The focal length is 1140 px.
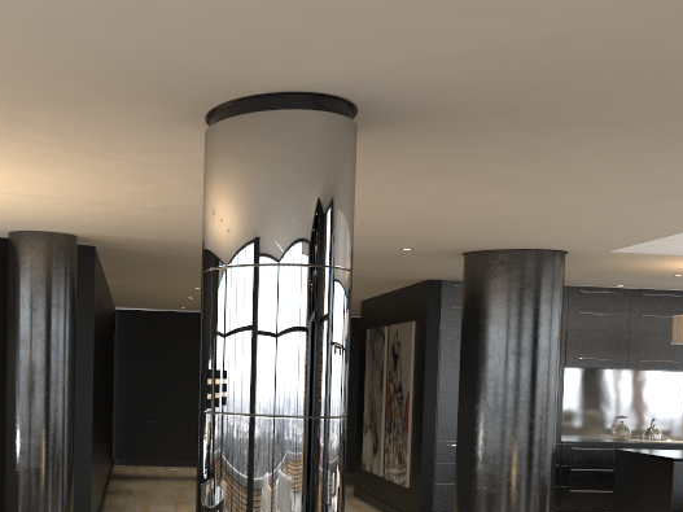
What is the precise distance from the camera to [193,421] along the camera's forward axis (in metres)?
20.0

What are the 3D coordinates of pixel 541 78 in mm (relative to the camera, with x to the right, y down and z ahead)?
(712, -622, 4303)

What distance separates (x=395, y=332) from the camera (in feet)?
44.9

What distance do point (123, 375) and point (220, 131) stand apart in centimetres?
1560

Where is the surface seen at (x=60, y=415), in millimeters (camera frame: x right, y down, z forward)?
(-2272, 1269, 9104)

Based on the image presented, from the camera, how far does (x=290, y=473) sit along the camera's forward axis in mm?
4416

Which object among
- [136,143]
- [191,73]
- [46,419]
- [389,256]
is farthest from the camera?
[389,256]

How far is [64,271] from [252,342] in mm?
5081

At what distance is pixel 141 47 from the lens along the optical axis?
13.2ft

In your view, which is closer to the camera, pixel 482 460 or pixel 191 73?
pixel 191 73

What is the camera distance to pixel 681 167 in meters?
5.91

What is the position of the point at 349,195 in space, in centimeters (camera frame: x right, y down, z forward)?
(3, -24, 468)

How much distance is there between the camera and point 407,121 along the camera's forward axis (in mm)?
5028

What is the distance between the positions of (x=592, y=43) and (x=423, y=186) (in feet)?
9.16

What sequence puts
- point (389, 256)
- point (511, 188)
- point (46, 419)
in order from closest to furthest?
1. point (511, 188)
2. point (46, 419)
3. point (389, 256)

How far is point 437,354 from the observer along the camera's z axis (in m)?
12.4

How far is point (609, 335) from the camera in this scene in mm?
12743

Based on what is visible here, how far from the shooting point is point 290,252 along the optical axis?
14.8 feet

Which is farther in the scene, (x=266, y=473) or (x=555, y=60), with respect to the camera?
(x=266, y=473)

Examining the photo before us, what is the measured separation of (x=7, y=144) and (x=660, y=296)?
349 inches

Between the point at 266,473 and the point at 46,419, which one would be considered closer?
the point at 266,473

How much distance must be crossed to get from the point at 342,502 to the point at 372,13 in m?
1.98

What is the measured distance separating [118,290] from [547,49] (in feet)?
40.2
